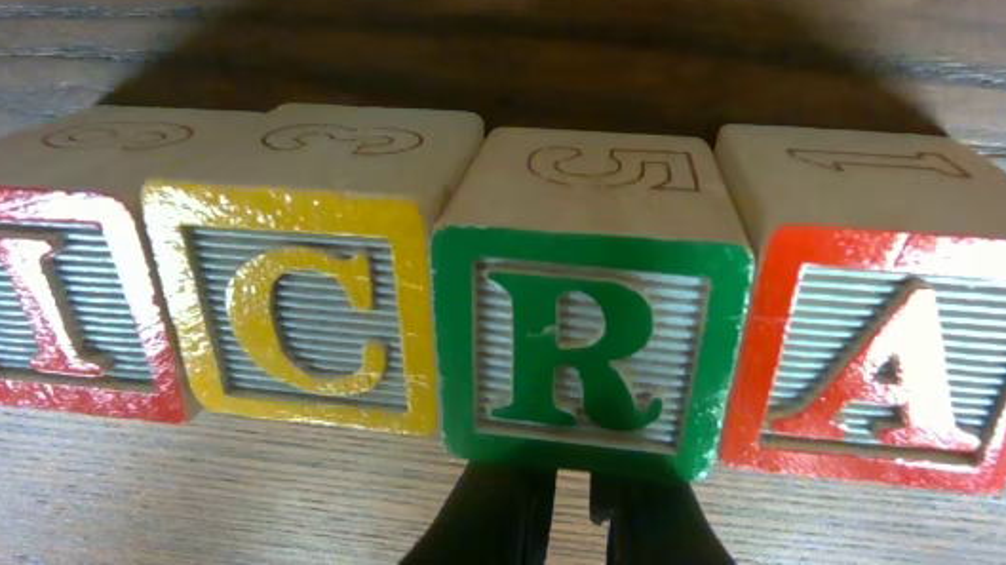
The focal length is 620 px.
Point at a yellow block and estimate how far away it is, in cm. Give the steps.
Pixel: (183, 204)
Edge pixels: (168, 299), (430, 317)
Size in the image = √((430 − 168)² + (317 − 299)²) = 263 px
Physical size ≈ 2.7 cm
Depth = focal length × physical size / size in the image = 620 × 2.7 / 263 = 6.4 cm
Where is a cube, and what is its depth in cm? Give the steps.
Pixel: (288, 229)
Edge pixels: (152, 242), (428, 272)
Size in the image = √((428 − 152)² + (272 − 242)²) = 278 px
Physical size ≈ 2.8 cm
Depth = focal length × physical size / size in the image = 620 × 2.8 / 278 = 6.2 cm
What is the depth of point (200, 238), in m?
0.061
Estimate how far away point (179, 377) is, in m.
0.069
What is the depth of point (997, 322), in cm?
5.5
